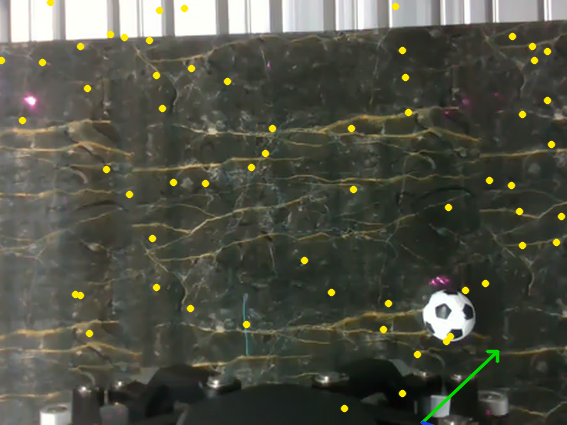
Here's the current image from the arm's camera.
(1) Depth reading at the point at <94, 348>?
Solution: approx. 425 millimetres
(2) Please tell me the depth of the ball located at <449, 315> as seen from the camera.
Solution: approx. 396 millimetres
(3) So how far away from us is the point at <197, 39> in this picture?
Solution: approx. 424 millimetres
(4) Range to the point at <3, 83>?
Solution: approx. 422 millimetres
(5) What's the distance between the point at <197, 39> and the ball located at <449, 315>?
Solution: approx. 269 millimetres
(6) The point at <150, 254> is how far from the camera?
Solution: approx. 425 millimetres
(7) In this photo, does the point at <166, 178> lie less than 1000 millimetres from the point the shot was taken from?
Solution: yes
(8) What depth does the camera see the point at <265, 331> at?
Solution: approx. 427 millimetres
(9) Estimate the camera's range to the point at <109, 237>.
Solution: approx. 425 millimetres
